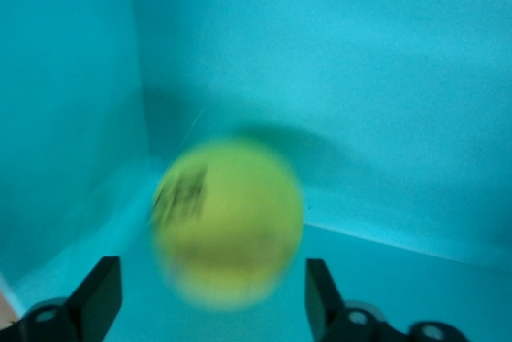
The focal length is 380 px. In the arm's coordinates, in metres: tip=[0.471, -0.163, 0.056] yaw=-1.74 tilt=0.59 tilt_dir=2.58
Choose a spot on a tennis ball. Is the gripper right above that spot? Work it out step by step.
Tennis ball: pixel (230, 222)
Where the gripper would land: (218, 266)
Offset right in the picture ≈ 0.002 m
Offset up in the picture ≈ 0.016 m
Picture right, in the arm's axes = (cos(yaw), sin(yaw)) = (cos(-1.74), sin(-1.74)) = (-0.168, -0.986)
Picture up, in the arm's axes = (-sin(yaw), cos(yaw)) = (0.986, -0.168)
Move = offset right × picture right + offset up × picture up = 0.002 × (-0.168, -0.986) + 0.016 × (0.986, -0.168) = (0.015, -0.005) m
Target = tip + move = (0.471, -0.163) + (0.015, -0.005) = (0.486, -0.168) m
Length of the move = √(0.015² + (-0.005)²) = 0.016 m
Lined up (within 0.02 m)? 0.016 < 0.02, so yes
